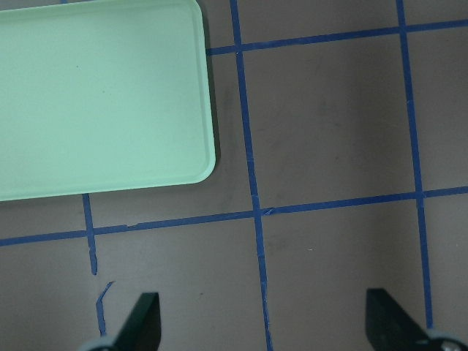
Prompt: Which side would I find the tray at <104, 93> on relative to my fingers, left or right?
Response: left

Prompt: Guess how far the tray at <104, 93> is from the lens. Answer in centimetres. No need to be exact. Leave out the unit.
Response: 49

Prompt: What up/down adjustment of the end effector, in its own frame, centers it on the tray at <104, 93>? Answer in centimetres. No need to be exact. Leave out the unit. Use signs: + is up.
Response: 14

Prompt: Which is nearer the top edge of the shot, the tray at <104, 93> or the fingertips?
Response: the tray at <104, 93>

